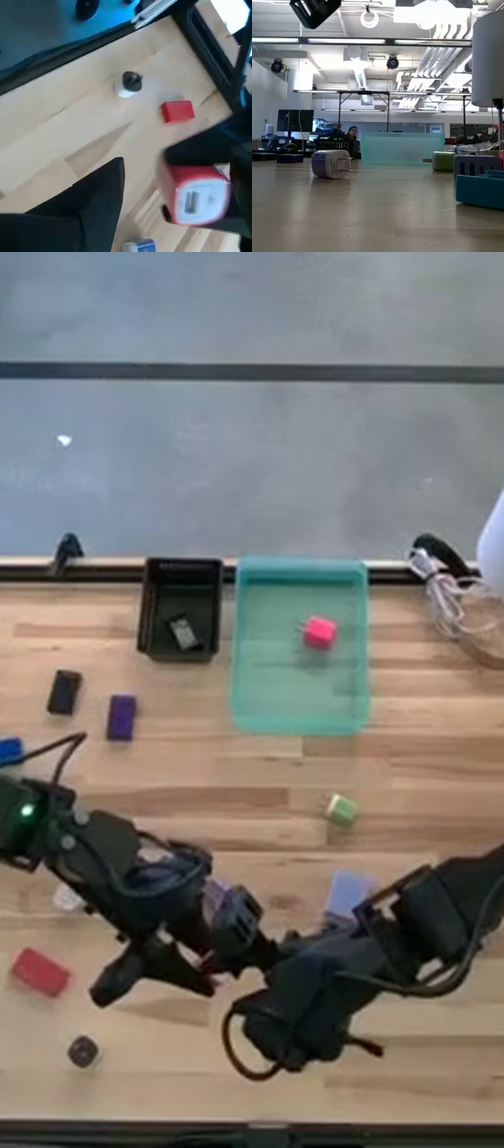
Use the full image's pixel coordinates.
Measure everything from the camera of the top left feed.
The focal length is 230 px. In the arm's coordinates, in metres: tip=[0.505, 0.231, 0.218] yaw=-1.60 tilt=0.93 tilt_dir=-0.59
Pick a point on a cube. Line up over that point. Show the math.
Cube: at (198, 196)
Where the gripper would land: (181, 164)
Offset right in the image ≈ 0.007 m
Offset up in the image ≈ -0.014 m
Image right, in the arm's axes = (cos(yaw), sin(yaw)) = (cos(-1.60), sin(-1.60)) = (-0.029, -1.000)
Image up, in the arm's axes = (-sin(yaw), cos(yaw)) = (1.000, -0.029)
Move = offset right · image right + offset up · image up = 0.007 · (-0.029, -1.000) + (-0.014) · (1.000, -0.029) = (-0.014, -0.007) m
Target = tip + move = (0.505, 0.231) + (-0.014, -0.007) = (0.491, 0.224) m
Distance to move = √((-0.014)² + (-0.007)²) = 0.016 m
Lined up already (within 0.02 m)? 0.016 < 0.02, so yes
